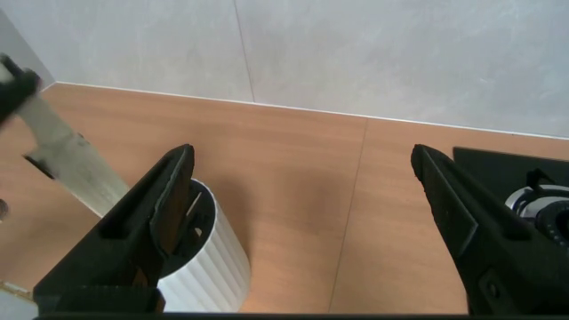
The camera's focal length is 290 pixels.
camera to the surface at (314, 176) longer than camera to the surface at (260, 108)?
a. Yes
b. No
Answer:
b
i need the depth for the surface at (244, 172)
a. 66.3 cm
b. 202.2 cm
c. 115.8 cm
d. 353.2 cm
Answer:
a
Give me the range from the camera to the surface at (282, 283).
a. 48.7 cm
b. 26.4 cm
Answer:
a
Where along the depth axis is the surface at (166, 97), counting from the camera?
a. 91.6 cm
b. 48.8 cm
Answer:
a
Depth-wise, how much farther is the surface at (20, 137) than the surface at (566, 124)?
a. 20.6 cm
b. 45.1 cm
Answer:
a
